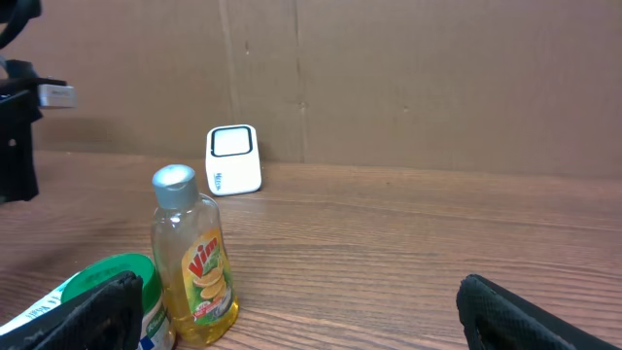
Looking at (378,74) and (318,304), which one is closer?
(318,304)

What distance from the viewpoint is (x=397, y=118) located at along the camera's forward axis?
57.8cm

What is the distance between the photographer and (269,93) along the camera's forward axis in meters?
0.62

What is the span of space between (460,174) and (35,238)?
69.2 centimetres

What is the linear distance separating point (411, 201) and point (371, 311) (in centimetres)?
23.2

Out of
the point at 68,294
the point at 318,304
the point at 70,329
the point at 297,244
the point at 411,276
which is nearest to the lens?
the point at 70,329

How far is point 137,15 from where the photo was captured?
61.3cm

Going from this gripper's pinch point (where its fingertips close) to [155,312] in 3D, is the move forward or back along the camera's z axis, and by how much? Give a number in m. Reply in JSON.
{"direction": "forward", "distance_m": 0.153}

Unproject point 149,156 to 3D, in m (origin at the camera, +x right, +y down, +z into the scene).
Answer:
(-0.375, -0.042, 0.739)

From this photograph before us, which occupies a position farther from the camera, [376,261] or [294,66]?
[294,66]

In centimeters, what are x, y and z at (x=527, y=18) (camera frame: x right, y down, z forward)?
(32.8, -23.2, 46.7)

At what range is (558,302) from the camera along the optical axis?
31.1 centimetres

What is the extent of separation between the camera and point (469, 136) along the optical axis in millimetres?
560

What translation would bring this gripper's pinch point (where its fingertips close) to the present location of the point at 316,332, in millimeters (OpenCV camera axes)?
(8, 114, 200)

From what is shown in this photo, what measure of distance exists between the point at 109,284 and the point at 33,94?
30.8cm

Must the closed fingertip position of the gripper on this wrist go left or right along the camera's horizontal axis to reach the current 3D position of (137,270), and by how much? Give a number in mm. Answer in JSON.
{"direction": "left", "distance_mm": 136}

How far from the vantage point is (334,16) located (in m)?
0.53

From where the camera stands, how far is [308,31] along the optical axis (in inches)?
21.69

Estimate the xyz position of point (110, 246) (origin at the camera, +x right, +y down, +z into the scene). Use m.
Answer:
(-0.271, 0.100, 0.428)

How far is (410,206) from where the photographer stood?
0.48 m

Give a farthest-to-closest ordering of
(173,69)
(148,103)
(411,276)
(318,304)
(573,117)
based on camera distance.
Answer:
1. (148,103)
2. (173,69)
3. (573,117)
4. (411,276)
5. (318,304)

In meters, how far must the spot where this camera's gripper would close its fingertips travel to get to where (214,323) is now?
0.23

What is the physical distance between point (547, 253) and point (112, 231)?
583 mm

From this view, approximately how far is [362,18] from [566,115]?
1.210ft

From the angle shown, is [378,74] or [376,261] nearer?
[376,261]

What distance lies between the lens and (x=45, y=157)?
773mm

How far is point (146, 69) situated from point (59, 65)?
0.23m
